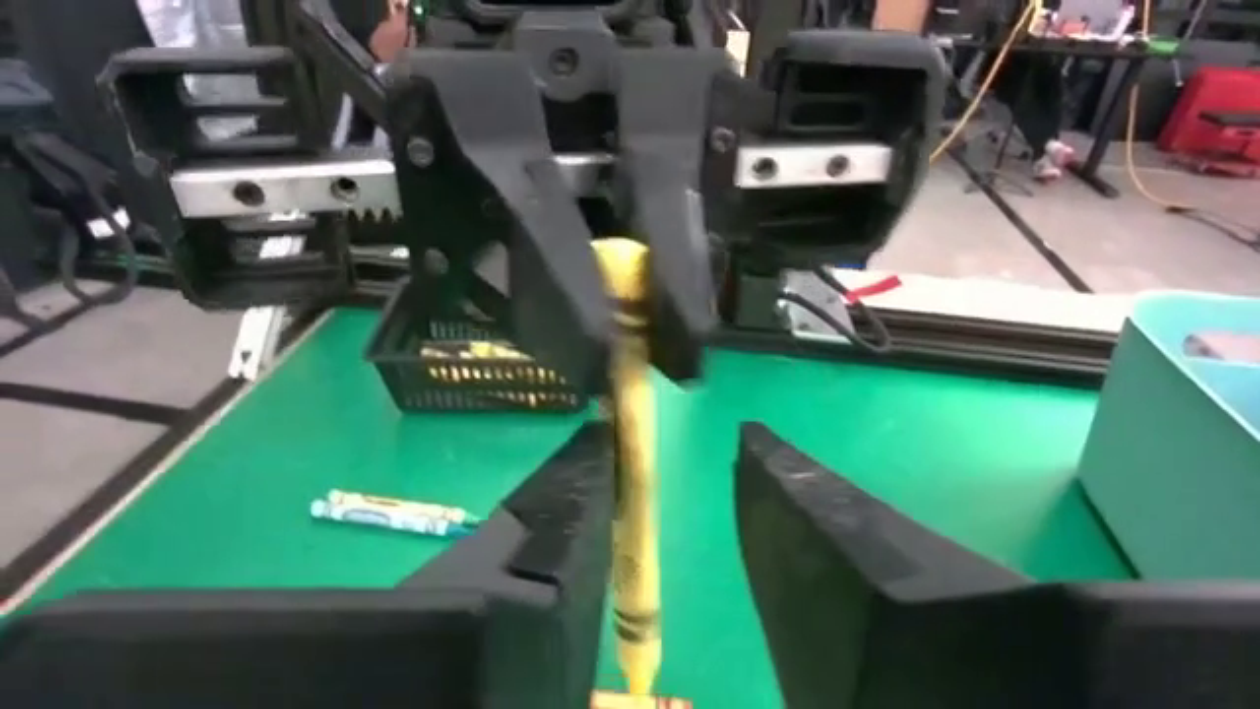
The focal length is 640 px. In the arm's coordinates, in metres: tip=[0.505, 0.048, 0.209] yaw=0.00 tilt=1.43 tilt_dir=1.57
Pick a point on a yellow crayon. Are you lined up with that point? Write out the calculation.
Yellow crayon: pixel (621, 276)
Spot straight below the gripper: (686, 459)
Error right in the picture ≈ -0.012 m
Error up in the picture ≈ 0.007 m
Picture right, in the arm's axes = (cos(yaw), sin(yaw)) = (cos(0.00), sin(0.00)) = (1.000, 0.000)
Picture up, in the arm's axes = (-sin(yaw), cos(yaw)) = (0.000, 1.000)
Move = error right × picture right + error up × picture up = -0.012 × (1.000, 0.000) + 0.007 × (0.000, 1.000) = (-0.012, 0.007) m
Target = tip + move = (0.505, 0.048) + (-0.012, 0.007) = (0.493, 0.055) m
Distance to move = √((-0.012)² + 0.007²) = 0.014 m
Lined up (within 0.02 m)? 0.014 < 0.02, so yes
